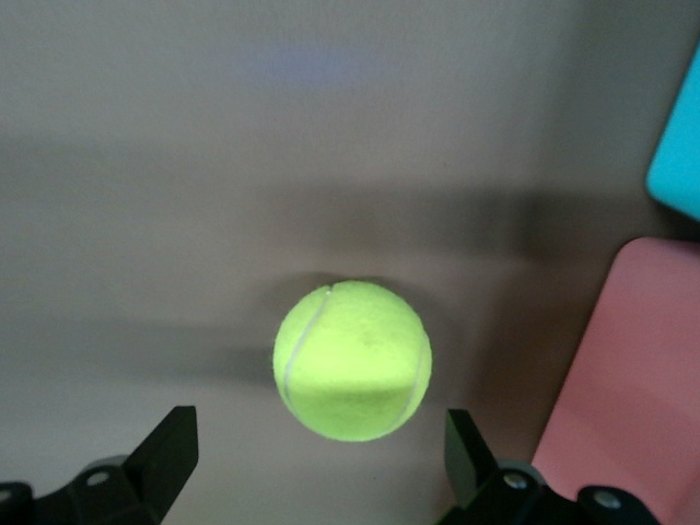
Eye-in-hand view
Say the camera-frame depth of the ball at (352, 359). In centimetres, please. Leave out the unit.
15.1
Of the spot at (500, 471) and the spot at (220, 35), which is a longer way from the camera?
spot at (220, 35)
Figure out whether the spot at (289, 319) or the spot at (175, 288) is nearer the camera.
spot at (289, 319)
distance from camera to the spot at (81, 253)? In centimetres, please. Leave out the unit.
18.6
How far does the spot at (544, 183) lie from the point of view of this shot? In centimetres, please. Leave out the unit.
18.7
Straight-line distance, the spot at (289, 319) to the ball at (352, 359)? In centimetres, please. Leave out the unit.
3.2
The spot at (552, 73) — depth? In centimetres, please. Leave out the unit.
16.9
